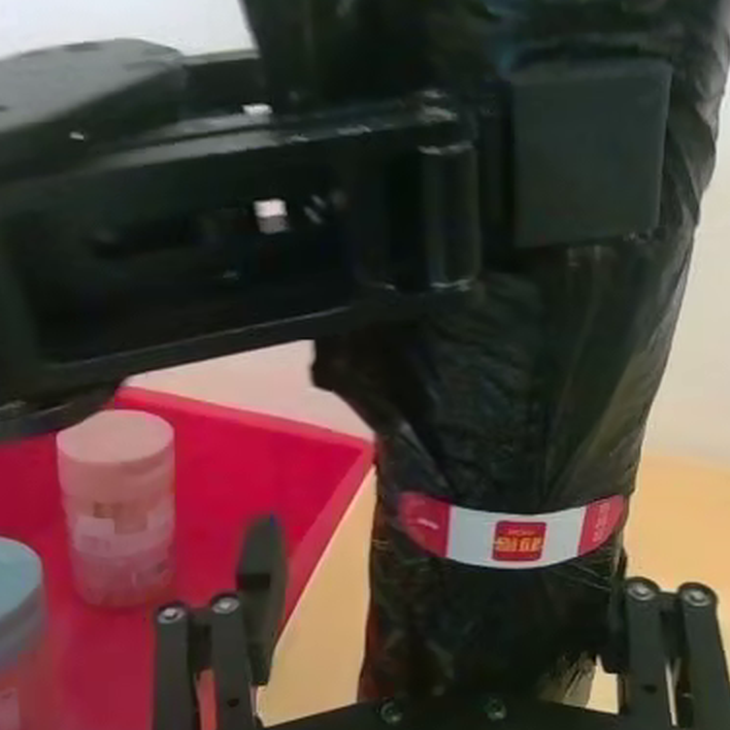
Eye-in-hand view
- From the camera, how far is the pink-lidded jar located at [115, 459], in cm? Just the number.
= 32.3
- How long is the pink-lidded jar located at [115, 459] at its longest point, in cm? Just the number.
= 9.0
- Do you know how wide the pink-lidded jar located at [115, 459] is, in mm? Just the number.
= 46
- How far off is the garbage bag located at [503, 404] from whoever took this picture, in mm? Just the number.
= 105
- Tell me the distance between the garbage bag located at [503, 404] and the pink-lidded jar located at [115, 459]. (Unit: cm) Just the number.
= 25.8
